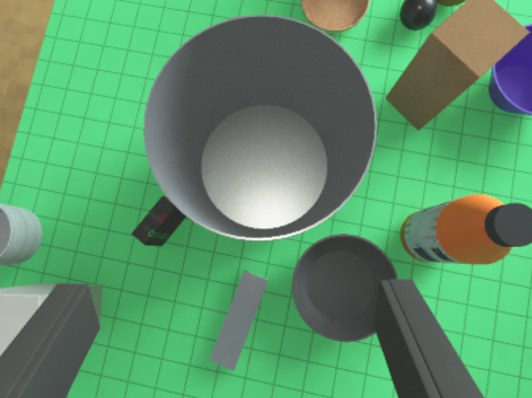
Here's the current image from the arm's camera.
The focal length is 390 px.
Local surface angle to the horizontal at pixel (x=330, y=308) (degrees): 1°
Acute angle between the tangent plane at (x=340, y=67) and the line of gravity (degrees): 1°
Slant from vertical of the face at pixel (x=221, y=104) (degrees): 13°
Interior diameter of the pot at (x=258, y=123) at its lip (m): 0.175 meters
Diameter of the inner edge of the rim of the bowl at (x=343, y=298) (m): 0.100 meters
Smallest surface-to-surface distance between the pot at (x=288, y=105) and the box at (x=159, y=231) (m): 0.014 meters
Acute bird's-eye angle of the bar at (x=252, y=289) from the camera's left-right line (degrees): 69°
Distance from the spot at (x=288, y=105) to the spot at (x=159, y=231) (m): 0.198 meters
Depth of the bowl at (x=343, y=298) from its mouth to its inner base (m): 0.028 meters
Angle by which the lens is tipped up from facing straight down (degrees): 8°
